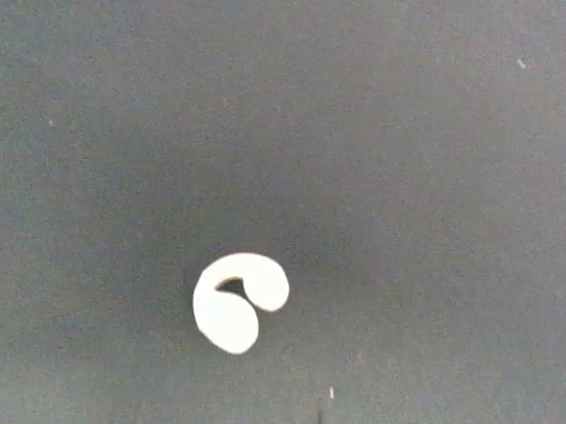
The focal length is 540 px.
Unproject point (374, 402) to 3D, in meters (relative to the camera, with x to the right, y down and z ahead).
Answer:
(0.028, 0.059, 0.166)

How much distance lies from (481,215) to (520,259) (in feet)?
0.071

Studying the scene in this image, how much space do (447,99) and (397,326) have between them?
85 millimetres

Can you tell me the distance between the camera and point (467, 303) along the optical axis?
7.06 inches

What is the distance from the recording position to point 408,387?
169mm

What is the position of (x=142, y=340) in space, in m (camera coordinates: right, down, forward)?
(-0.039, 0.036, 0.155)

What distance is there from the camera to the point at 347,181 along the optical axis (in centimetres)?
17.9

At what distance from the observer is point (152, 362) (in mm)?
155

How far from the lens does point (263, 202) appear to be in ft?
0.563

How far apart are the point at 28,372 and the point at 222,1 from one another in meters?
0.129

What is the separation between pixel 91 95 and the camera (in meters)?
0.167

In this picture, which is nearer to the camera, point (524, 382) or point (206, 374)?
point (206, 374)

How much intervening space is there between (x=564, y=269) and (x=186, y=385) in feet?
0.453

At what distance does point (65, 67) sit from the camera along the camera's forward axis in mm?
167

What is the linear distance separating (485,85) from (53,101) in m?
0.151

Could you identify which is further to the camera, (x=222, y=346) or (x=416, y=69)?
(x=416, y=69)

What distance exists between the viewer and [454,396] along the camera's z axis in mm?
171

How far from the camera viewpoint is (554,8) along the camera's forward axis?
216mm

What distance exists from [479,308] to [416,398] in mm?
38

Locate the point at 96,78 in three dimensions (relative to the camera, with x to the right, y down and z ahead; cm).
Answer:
(-5.7, -4.1, 16.9)
